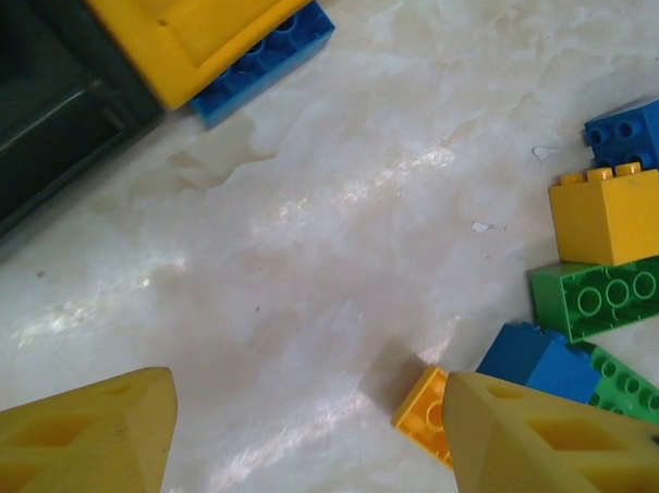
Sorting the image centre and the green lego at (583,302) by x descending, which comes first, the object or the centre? the object
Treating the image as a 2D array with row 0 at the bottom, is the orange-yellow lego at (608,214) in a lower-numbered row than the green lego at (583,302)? no
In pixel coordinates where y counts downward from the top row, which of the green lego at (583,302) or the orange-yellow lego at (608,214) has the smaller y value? the orange-yellow lego
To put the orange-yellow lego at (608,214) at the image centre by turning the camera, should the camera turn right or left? right
